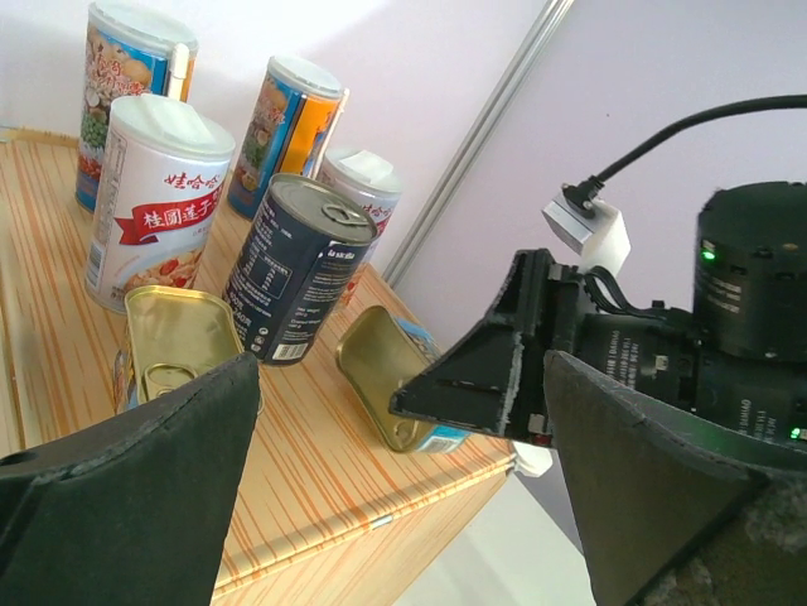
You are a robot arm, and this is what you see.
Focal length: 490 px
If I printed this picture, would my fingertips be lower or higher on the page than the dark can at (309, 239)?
lower
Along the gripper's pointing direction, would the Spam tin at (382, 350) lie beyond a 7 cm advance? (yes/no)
yes
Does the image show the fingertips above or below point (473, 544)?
above
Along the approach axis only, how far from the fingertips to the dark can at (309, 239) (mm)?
130
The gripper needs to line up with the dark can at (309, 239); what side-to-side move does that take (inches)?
2.1 left
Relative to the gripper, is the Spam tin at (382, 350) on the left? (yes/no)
yes
